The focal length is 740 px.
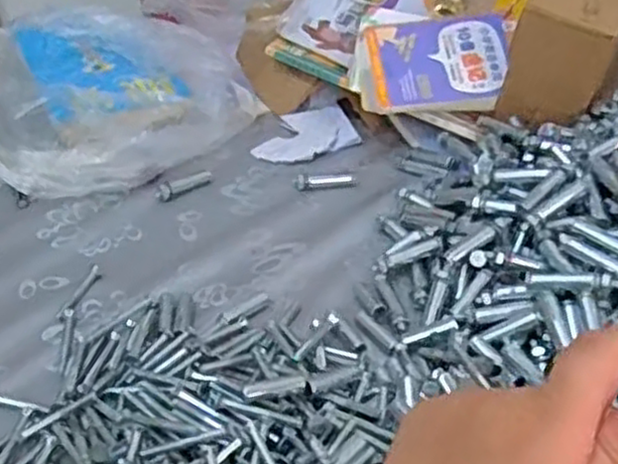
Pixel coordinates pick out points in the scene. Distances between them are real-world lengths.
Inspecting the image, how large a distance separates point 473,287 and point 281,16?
36.1 cm

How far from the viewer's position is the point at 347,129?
2.375ft

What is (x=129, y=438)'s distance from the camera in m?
0.434

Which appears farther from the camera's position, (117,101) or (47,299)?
(117,101)

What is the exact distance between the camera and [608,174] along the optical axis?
55.3cm

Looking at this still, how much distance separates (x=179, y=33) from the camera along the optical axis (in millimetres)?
732

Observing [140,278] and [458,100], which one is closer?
[140,278]

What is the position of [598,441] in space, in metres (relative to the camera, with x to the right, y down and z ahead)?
(0.088, 0.065, 0.242)

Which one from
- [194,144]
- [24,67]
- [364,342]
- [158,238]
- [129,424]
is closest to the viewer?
[129,424]

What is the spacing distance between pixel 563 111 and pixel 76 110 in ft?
1.408

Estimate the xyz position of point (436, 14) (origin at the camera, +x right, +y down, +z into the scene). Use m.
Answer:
(0.122, -0.212, 0.750)

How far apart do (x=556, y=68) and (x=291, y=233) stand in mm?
252

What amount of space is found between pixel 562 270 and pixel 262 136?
31.6 centimetres

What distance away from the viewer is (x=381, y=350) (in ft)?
1.679

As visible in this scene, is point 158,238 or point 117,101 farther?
point 117,101

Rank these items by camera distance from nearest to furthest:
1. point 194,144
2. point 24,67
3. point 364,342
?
1. point 364,342
2. point 194,144
3. point 24,67

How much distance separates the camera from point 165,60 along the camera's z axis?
750 millimetres

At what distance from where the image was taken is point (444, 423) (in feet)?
0.854

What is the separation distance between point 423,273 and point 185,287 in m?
0.178

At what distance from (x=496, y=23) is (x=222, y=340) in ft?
1.324

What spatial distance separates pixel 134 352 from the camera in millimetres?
494

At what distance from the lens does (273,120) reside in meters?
0.746

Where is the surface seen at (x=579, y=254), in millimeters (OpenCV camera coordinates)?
(181, 16, 531)
